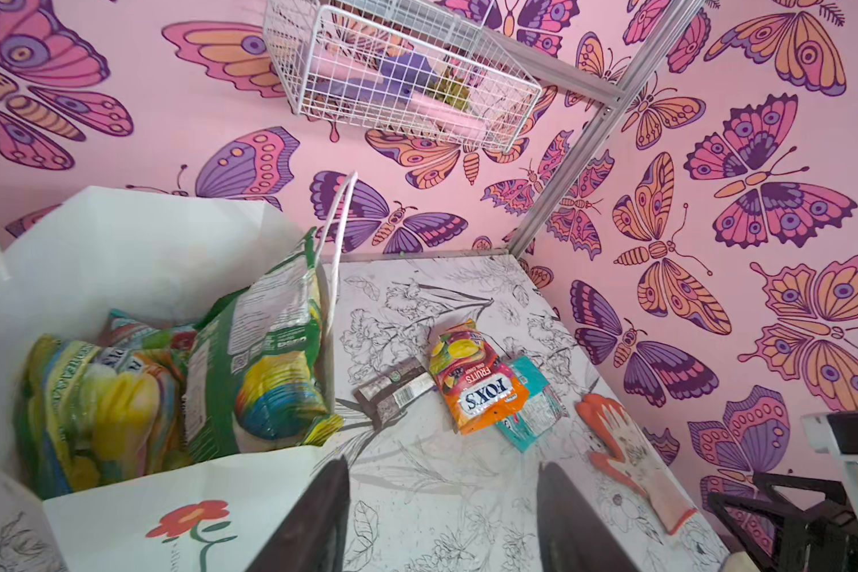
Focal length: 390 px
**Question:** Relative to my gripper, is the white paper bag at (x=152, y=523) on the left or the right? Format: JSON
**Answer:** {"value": "left"}

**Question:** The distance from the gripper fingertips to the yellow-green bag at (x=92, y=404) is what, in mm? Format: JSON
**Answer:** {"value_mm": 252}

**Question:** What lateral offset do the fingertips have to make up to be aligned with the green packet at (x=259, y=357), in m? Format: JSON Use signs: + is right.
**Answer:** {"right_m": -0.106}

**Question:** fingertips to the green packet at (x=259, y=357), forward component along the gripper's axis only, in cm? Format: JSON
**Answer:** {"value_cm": 12.2}

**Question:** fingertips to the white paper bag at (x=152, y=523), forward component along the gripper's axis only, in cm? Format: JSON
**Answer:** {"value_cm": 6.3}

